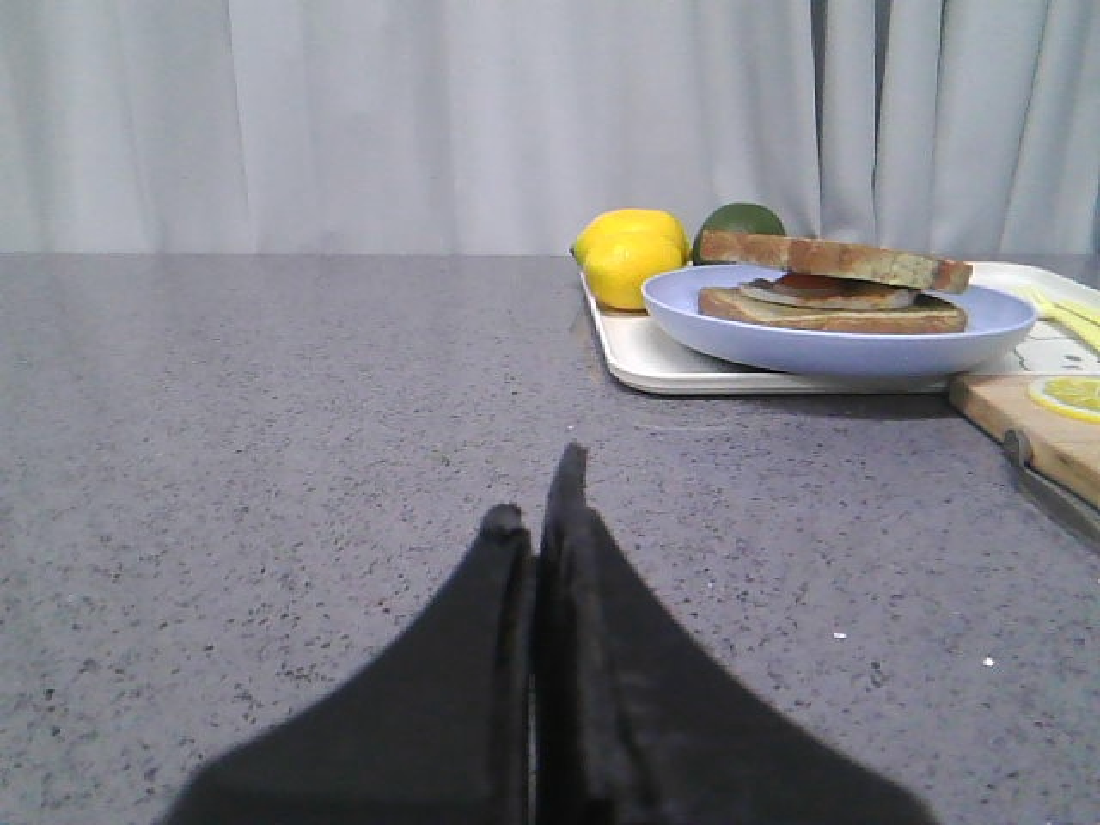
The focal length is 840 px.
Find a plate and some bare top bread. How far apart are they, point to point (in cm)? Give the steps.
Plate: at (834, 351), depth ≈ 42.3 cm
Bare top bread: at (812, 256), depth ≈ 46.2 cm
Gap across the image ≈ 5.3 cm
Depth gap = 46.2 - 42.3 = 3.9 cm
Straight-line distance = sqrt(gap across the image^2 + depth gap^2) = sqrt(5.3^2 + 3.9^2) = 6.6 cm
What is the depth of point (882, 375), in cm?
43.1
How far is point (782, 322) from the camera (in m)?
0.471
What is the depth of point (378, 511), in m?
0.340
